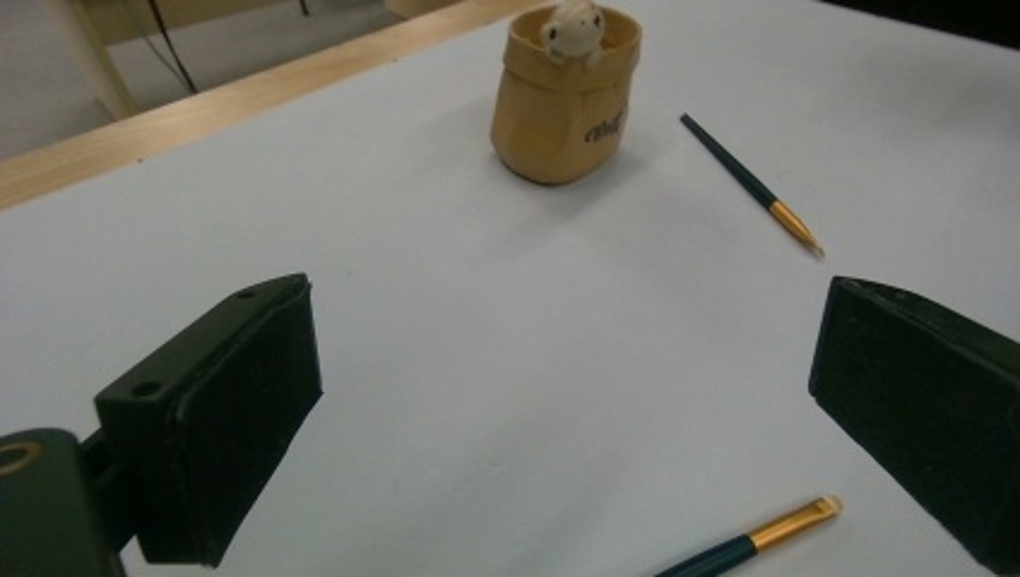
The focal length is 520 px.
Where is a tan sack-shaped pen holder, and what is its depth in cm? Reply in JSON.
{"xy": [561, 102], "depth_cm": 27.5}
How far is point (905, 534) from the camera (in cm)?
18.4
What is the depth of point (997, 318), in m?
0.25
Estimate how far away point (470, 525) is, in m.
0.18
